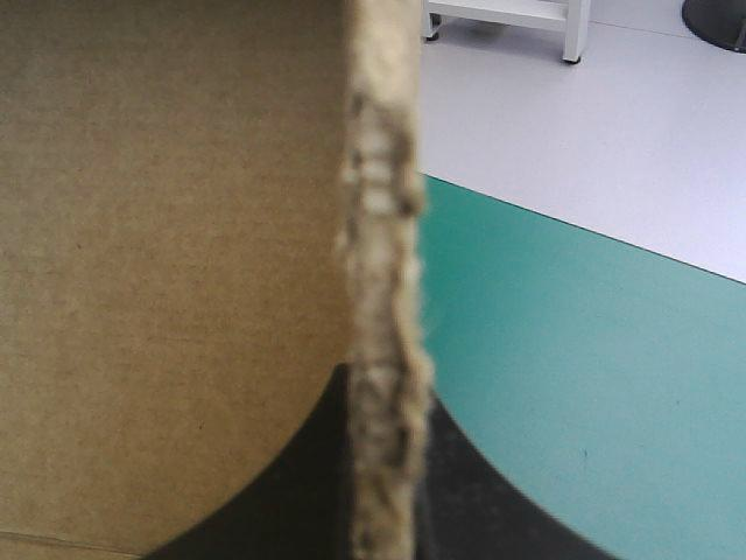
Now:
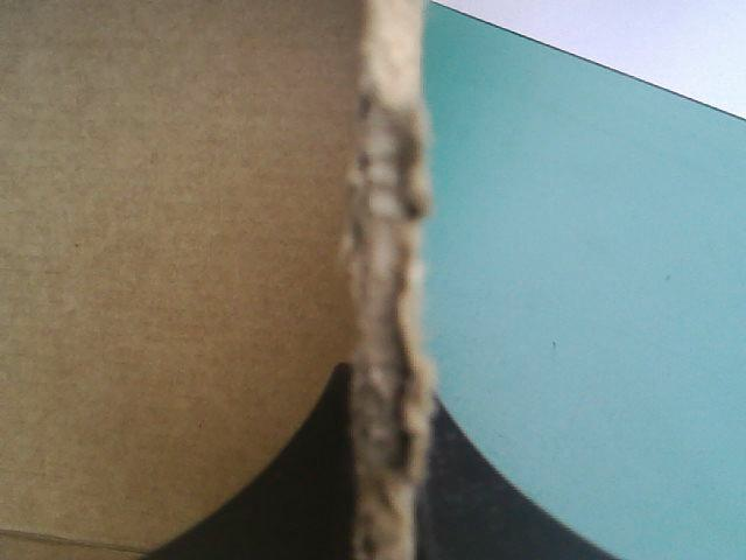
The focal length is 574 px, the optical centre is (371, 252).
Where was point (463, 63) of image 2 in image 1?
[511, 237]
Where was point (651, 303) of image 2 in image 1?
[664, 423]
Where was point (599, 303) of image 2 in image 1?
[621, 421]
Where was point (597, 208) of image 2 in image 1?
[618, 346]
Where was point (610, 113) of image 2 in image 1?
[627, 275]
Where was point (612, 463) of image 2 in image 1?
[633, 552]
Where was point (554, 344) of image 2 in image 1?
[584, 452]
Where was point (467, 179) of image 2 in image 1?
[514, 320]
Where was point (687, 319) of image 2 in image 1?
[695, 436]
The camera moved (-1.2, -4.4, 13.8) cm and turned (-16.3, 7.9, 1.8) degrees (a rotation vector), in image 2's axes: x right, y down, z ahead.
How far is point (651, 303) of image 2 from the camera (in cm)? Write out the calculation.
Match in image 1: (664, 423)
Lens distortion: small
Without the rotation = (664, 423) rotated by (16.3, -7.9, -1.8) degrees = (563, 243)
Parallax in x = 563 - 651 = -88 px
Pixels from centre = 563 - 371 = 192 px
Depth = (focal length × move right - pixels from centre × move ahead) / parallax = (574 × (-1.2) - 192 × 13.8) / (-88) = (-688.8 - 2649.6) / (-88) = -3338.4 / (-88) = 37.9 cm
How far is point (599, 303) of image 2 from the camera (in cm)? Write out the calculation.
Match in image 1: (621, 421)
Lens distortion: small
Without the rotation = (621, 421) rotated by (16.3, -7.9, -1.8) degrees = (526, 243)
Parallax in x = 526 - 599 = -73 px
Pixels from centre = 526 - 371 = 155 px
Depth = (focal length × move right - pixels from centre × move ahead) / parallax = (574 × (-1.2) - 155 × 13.8) / (-73) = (-688.8 - 2139) / (-73) = -2827.8 / (-73) = 38.7 cm
